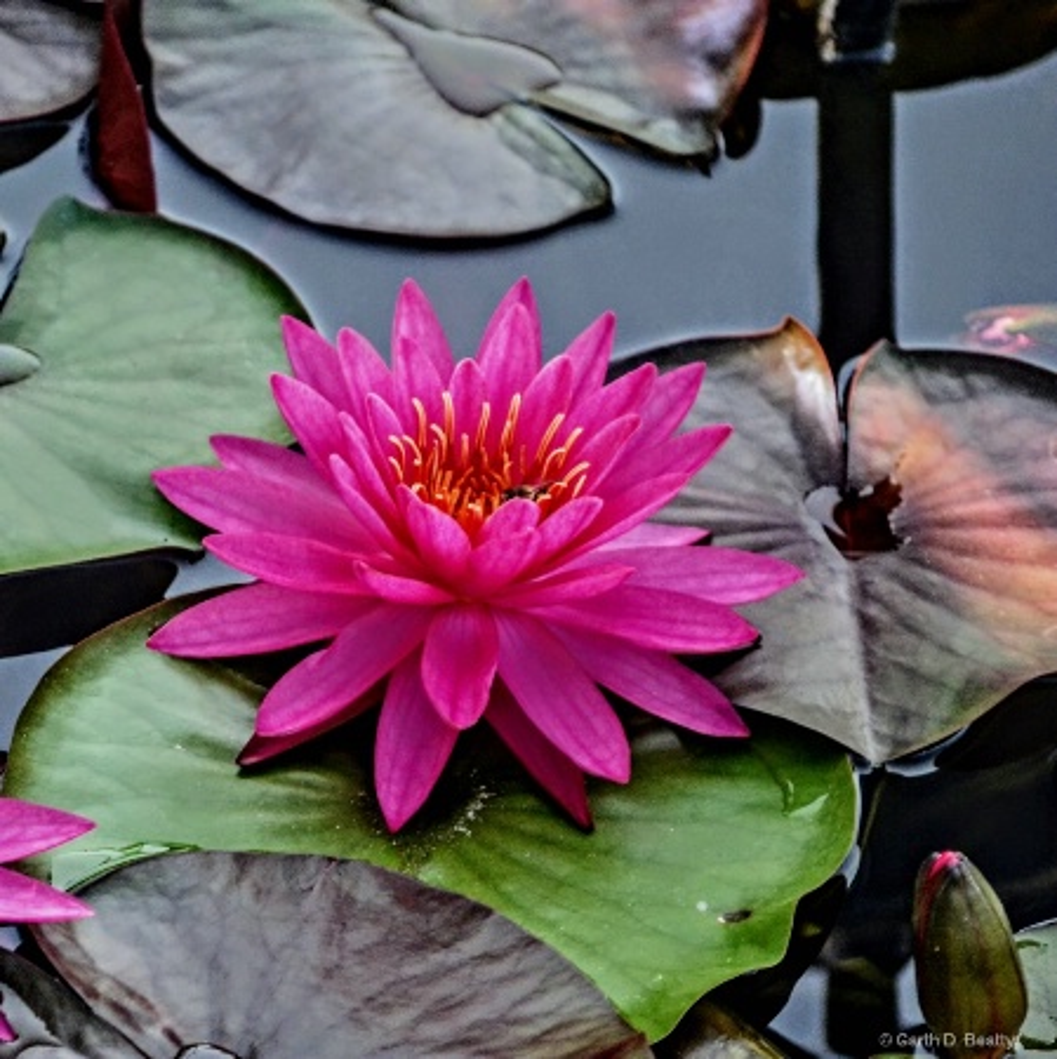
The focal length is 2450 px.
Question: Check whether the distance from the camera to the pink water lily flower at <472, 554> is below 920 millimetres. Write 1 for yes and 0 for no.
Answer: 1

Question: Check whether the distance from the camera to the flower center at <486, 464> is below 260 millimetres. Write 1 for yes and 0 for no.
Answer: 0

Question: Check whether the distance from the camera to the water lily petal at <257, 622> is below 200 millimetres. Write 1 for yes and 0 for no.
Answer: 0

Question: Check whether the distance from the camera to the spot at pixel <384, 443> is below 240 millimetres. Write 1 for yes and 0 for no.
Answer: 0

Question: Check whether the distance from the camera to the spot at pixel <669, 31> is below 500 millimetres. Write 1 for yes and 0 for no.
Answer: 0

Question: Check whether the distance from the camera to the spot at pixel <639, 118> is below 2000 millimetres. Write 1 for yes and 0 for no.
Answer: 1

